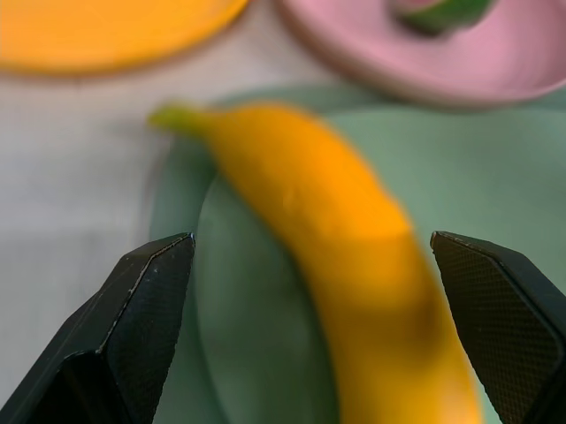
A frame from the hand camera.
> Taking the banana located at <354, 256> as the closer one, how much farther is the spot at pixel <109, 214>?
2.3 centimetres
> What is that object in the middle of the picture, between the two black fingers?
It is a yellow-orange banana, possibly a toy one.
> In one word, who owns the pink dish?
Unknown
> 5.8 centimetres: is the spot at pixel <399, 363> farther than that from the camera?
yes
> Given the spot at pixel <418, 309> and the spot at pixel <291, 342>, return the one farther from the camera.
the spot at pixel <291, 342>
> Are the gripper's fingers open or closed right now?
Open, spread apart
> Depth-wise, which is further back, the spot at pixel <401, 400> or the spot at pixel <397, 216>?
the spot at pixel <397, 216>
